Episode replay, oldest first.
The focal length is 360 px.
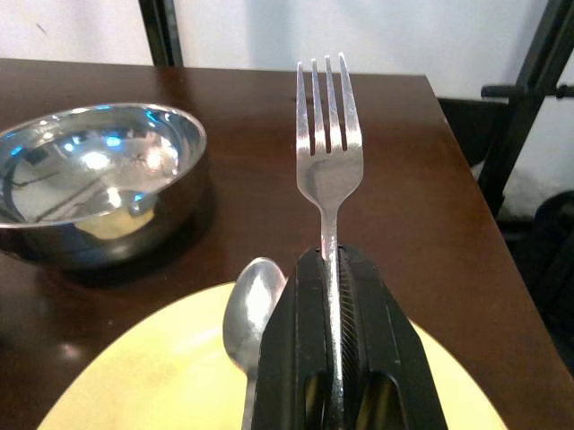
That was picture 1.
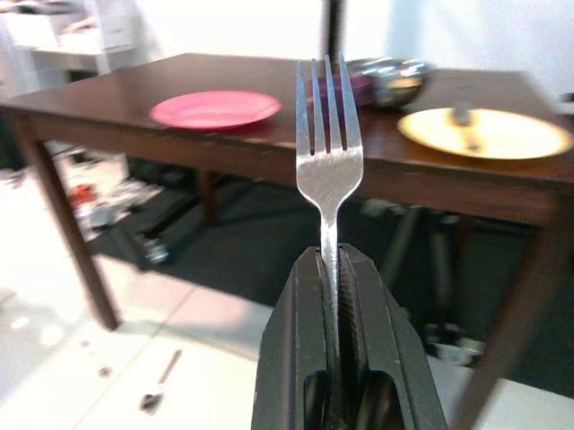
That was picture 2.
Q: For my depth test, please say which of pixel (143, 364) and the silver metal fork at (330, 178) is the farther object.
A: pixel (143, 364)
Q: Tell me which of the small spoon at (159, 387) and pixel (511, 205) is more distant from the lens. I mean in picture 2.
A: the small spoon at (159, 387)
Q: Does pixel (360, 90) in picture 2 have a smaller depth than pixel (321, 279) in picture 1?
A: no
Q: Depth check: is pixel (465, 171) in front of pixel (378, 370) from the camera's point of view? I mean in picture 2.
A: no
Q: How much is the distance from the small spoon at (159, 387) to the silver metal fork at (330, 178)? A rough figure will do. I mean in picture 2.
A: ~99cm
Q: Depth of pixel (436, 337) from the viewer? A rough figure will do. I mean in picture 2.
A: ~95cm
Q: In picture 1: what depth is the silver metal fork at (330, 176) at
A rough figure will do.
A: ~12cm
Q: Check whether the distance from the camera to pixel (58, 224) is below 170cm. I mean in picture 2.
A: yes
